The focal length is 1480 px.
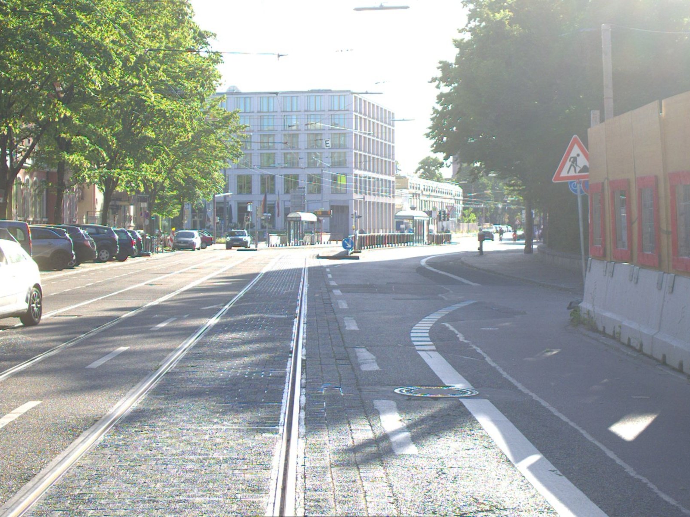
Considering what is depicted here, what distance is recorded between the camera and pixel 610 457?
979cm

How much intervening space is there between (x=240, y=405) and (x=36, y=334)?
8489mm

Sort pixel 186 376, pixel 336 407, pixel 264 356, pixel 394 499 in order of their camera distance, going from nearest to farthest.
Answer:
pixel 394 499 → pixel 336 407 → pixel 186 376 → pixel 264 356

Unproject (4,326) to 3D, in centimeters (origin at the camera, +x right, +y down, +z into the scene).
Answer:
(-493, 98, 2132)

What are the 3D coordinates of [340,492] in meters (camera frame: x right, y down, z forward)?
(-0.02, 1.30, 8.28)

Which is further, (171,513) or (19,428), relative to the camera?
(19,428)

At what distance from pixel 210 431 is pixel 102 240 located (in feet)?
166

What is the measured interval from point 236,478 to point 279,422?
97.2 inches

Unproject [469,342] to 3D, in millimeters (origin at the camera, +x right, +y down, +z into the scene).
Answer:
(1564, 1047, 18587)

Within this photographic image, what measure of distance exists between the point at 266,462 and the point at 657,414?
400 centimetres

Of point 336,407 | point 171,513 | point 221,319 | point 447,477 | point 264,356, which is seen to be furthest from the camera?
point 221,319

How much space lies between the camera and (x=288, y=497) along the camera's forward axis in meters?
8.30

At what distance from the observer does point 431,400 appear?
12.7m

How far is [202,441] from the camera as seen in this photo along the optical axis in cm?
1014

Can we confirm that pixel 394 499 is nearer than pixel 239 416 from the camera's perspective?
Yes

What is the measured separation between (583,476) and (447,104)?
60783mm

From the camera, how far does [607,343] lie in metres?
18.9

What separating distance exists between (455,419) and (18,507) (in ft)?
14.3

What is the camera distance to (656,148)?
60.6ft

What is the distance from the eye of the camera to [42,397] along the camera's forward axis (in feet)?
41.9

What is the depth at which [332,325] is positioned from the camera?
21374 millimetres

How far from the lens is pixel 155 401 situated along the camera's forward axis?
12673mm
